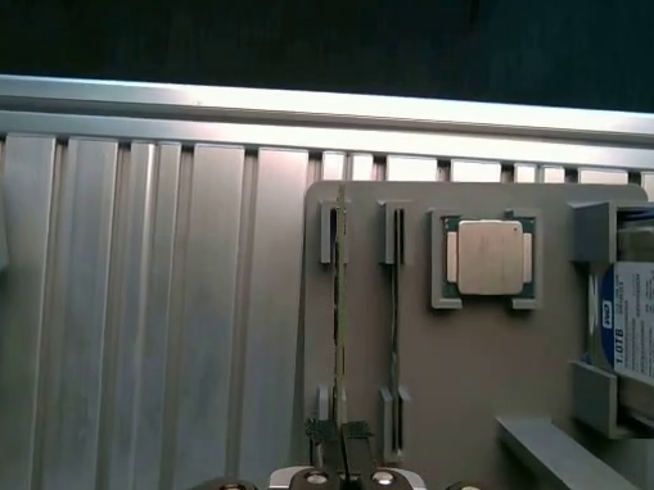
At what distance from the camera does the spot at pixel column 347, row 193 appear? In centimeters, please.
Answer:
I'd say 30.7 centimeters.
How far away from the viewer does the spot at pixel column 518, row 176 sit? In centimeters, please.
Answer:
Its depth is about 31.6 centimeters.
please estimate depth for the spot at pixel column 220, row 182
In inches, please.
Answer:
Around 12.3 inches.
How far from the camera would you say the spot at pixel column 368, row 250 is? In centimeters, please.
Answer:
Close to 30.6 centimeters.
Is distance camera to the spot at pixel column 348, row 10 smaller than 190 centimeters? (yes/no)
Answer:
yes
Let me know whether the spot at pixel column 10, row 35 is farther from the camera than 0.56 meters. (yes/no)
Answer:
yes
